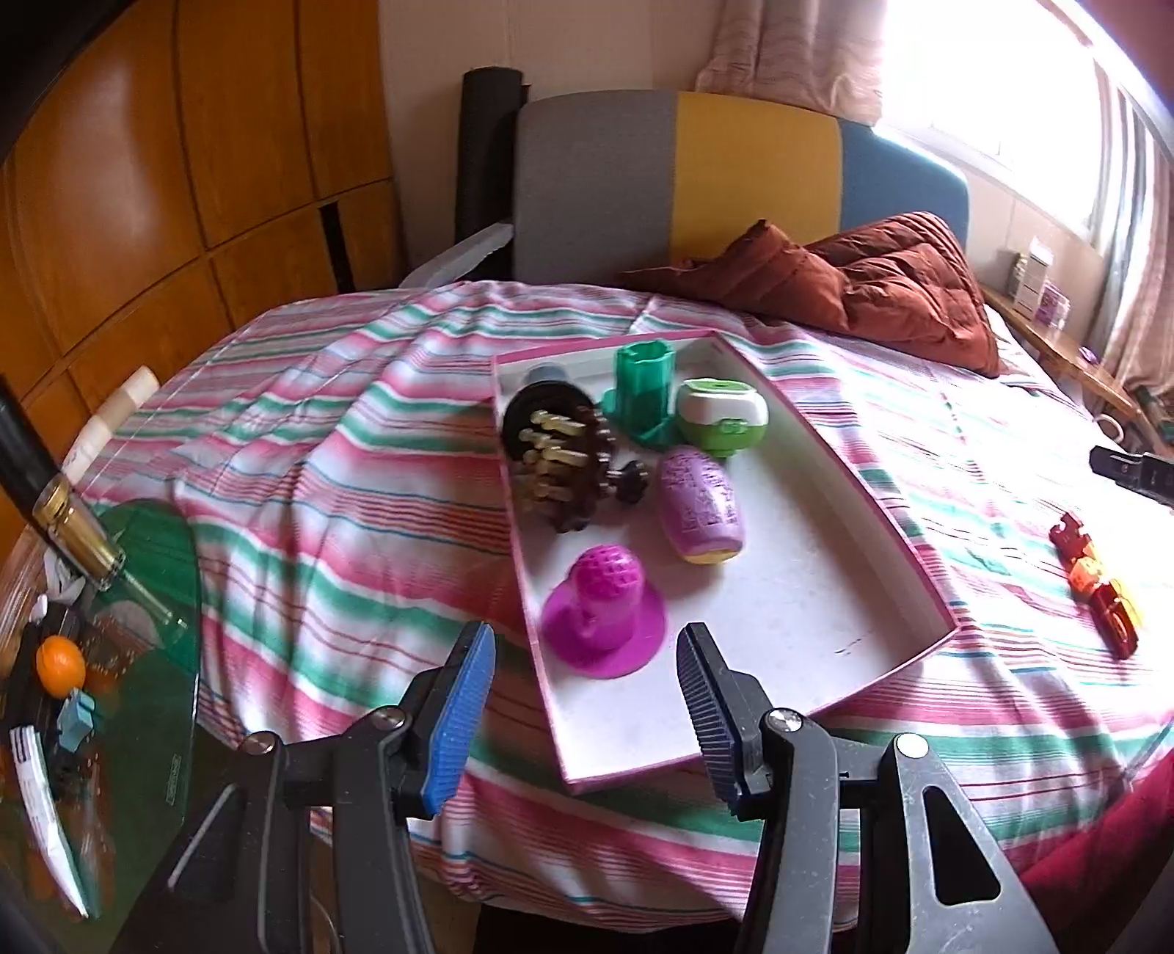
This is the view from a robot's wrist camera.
As the crow flies, the brown quilt near (894, 282) to the magenta dome toy near (601, 621) is twenty-three inches.
The vector from the purple bottle near (695, 494) to the pink-edged tray near (825, 604) has a length of three inches.
The camera sees the magenta dome toy near (601, 621) at a depth of seven inches.
